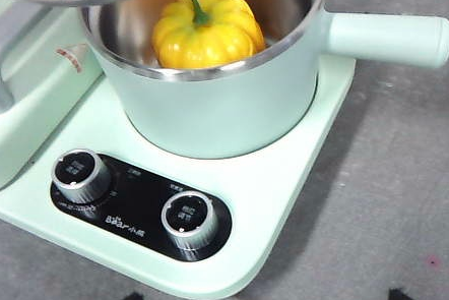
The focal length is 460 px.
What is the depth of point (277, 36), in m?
0.340
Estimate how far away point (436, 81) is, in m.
0.419
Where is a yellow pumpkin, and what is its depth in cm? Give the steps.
Position in the image: (206, 32)
Edges: (153, 33), (259, 25)
Apparent span = √((259 − 153)² + (33 − 25)²) = 106 px
Physical span ≈ 7.7 cm
Distance from the camera = focal length × physical span / apparent span = 460 × 7.7 / 106 = 33.4 cm
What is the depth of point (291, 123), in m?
0.331
